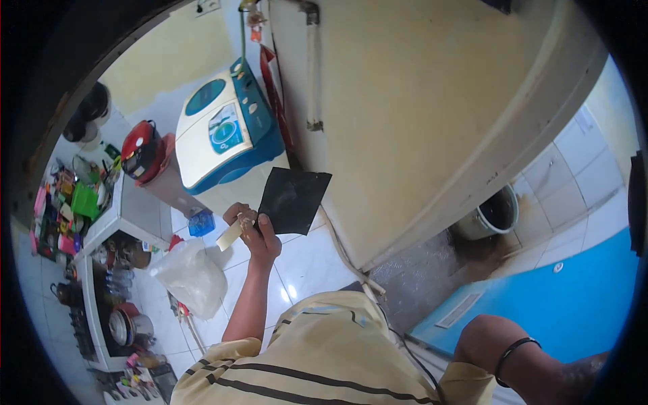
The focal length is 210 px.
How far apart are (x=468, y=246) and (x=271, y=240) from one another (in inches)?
67.08

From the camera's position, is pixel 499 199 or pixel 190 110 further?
pixel 499 199

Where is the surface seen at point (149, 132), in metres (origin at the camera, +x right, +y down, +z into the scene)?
(-1.017, -0.404, 0.803)

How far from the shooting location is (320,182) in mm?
375

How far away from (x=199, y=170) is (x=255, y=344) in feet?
2.161

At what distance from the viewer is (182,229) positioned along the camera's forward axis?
4.567 feet

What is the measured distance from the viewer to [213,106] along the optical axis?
2.644 feet

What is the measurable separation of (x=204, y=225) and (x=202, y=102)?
2.994 feet

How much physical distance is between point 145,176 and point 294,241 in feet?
3.356

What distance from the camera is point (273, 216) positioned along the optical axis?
0.348 m

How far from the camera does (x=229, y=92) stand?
0.833 meters

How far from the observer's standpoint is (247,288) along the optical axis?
14.08 inches

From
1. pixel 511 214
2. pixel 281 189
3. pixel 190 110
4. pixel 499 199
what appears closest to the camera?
pixel 281 189

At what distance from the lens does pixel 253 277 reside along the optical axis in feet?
1.197

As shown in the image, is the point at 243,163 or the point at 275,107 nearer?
the point at 243,163

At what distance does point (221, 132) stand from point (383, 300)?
139.0cm

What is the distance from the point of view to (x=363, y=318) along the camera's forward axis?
445 millimetres

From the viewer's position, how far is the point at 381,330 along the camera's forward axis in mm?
460

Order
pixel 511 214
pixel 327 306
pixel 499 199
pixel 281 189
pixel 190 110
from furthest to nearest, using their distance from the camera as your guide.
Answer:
pixel 499 199 > pixel 511 214 > pixel 190 110 > pixel 327 306 > pixel 281 189

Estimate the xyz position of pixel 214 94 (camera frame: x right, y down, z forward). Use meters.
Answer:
(-0.585, -0.562, 0.850)

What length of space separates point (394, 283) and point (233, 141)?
1328mm

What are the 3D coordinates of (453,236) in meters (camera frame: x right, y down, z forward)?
(1.044, 0.278, 1.487)

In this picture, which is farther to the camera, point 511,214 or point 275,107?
point 511,214
